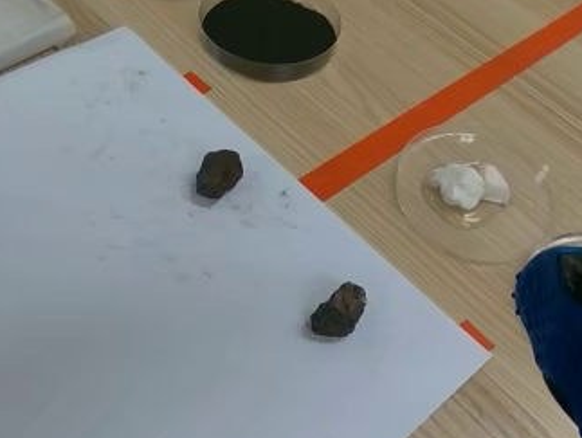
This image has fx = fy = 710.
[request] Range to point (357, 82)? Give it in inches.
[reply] Approx. 17.0 inches
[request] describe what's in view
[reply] A wooden-looking table has a large white sheet on it with two dark, rock-like lumps and some smudges. Beside the sheet are a clear dish of black material and another clear dish with white pieces, plus strips of orange tape. Something blue pokes in at the right edge.
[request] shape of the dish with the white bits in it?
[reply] Round and shallow
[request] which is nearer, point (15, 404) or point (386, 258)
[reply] Point (15, 404)
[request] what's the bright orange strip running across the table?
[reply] It looks like a strip of tape stuck to the tabletop.
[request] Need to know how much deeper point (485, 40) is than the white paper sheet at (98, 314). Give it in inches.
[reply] Approx. 5.8 inches
